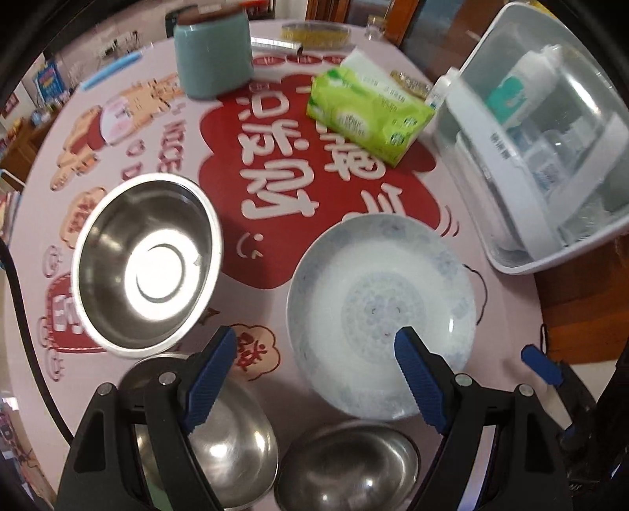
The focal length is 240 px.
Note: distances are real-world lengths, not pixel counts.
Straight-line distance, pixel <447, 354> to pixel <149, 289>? 29.0 centimetres
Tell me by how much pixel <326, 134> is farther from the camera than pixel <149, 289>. 7.4 centimetres
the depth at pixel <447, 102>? 21.8 centimetres
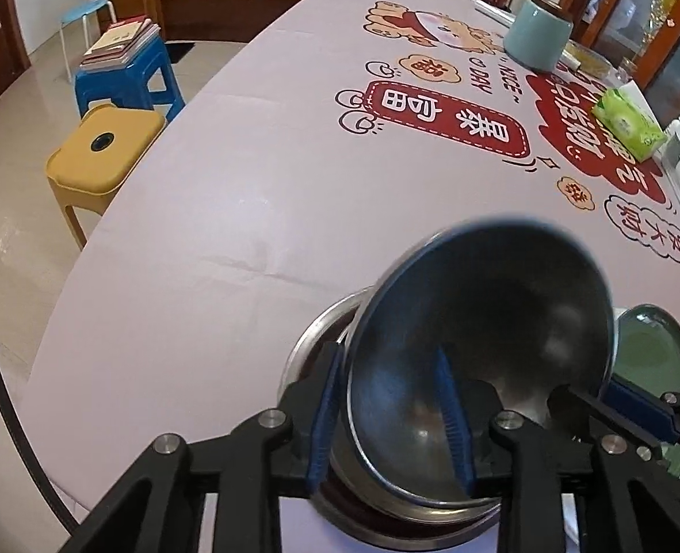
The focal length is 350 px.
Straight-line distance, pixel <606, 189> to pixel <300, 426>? 48.4 centimetres
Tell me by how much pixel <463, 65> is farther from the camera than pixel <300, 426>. 37.7 centimetres
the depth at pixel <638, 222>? 34.3 centimetres
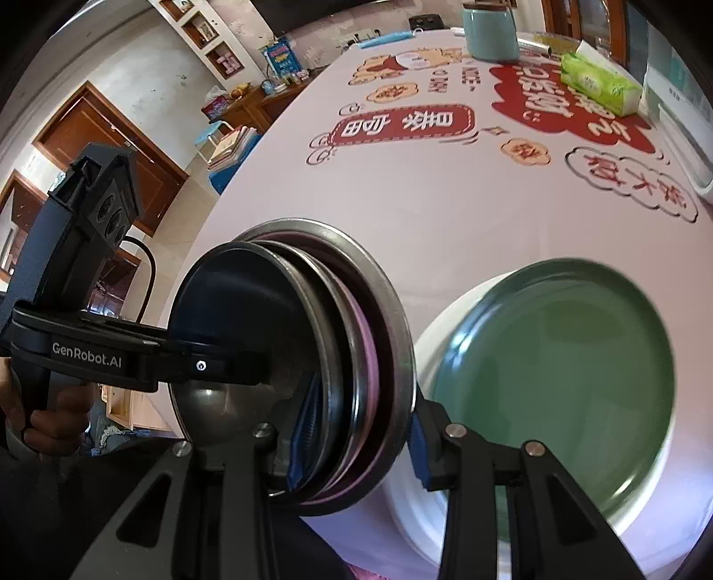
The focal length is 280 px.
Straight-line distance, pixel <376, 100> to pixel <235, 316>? 42.9 centimetres
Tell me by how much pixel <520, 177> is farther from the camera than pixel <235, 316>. 7.3 centimetres
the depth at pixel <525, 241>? 19.3 centimetres
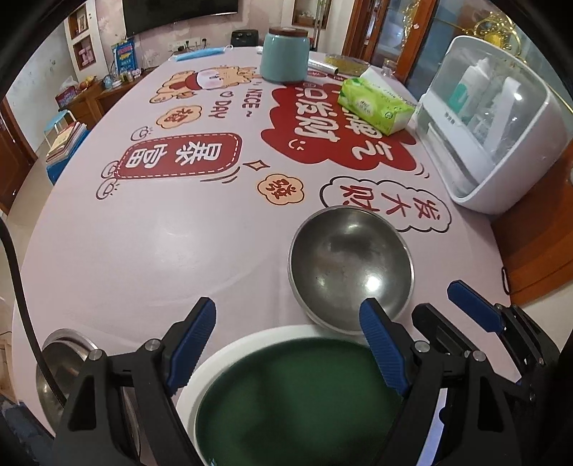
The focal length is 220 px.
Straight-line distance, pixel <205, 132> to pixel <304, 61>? 29.5 centimetres
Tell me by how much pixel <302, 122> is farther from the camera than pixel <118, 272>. 13.9 centimetres
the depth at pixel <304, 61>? 37.2 centimetres
